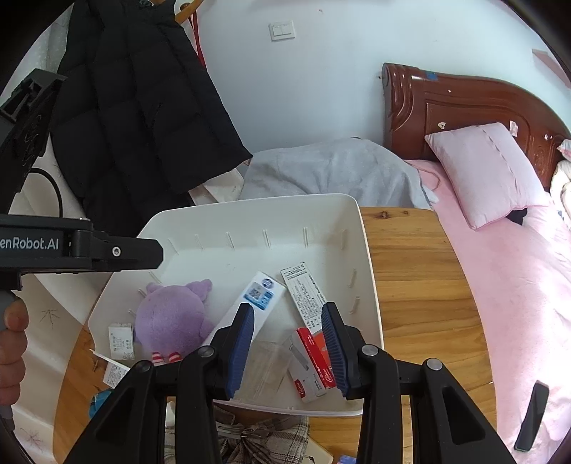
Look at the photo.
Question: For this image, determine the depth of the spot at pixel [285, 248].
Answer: 0.318 metres

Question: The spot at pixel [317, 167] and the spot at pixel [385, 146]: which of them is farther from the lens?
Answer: The spot at pixel [385, 146]

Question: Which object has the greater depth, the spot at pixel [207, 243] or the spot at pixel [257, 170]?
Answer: The spot at pixel [257, 170]

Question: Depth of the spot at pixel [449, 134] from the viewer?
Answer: 0.520 metres

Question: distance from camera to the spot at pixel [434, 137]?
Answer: 0.559 metres

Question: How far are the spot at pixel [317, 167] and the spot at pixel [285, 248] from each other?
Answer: 0.330 metres

